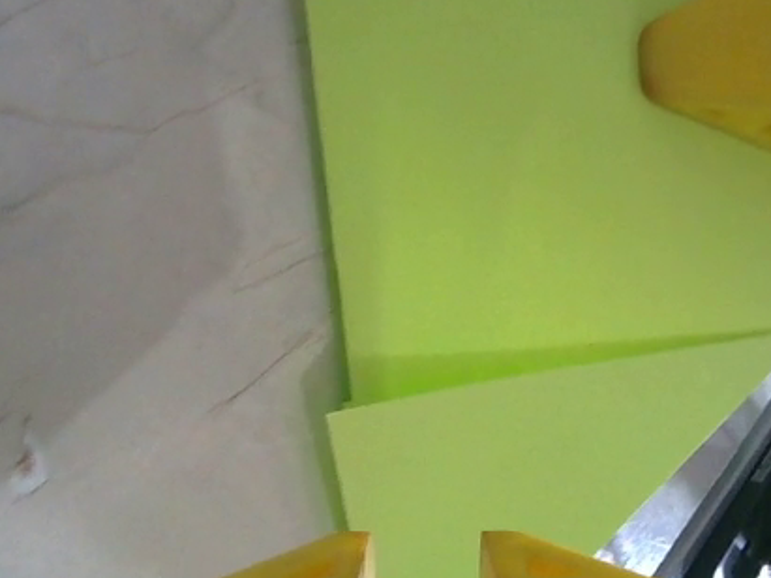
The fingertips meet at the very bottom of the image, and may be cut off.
How far am I from the paper plane at (546,179), measured at the fingertips in inches? Just the number. 3.0
